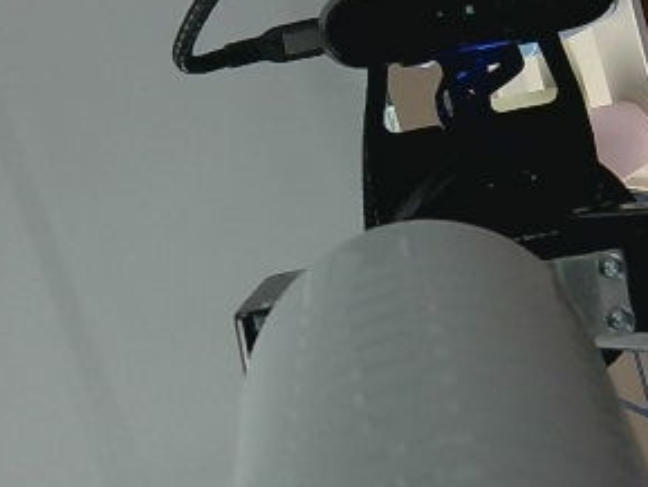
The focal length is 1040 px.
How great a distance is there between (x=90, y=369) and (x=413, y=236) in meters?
1.75

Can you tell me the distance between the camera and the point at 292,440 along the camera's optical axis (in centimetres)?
15.2

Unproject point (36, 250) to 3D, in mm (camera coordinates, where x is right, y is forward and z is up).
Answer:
(-492, 1818, -11)

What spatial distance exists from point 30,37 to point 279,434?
5.640ft

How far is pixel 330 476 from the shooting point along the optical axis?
0.14m

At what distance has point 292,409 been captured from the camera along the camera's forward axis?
15.9 centimetres

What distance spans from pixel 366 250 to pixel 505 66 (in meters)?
0.13

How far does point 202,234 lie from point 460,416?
5.834 feet

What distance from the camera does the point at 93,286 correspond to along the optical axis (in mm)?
1856

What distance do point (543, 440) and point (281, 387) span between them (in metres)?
0.05

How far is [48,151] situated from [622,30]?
1199 mm

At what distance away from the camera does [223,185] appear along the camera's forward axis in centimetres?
190.0

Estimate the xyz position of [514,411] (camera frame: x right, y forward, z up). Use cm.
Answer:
(2.6, 14.1, -2.3)

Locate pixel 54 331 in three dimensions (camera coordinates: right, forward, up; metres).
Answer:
(-0.467, 1.847, -0.152)

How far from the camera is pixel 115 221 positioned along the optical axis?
185.1 cm

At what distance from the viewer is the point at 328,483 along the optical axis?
0.446 ft

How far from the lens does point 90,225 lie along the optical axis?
184.0 centimetres

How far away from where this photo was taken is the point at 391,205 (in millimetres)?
356
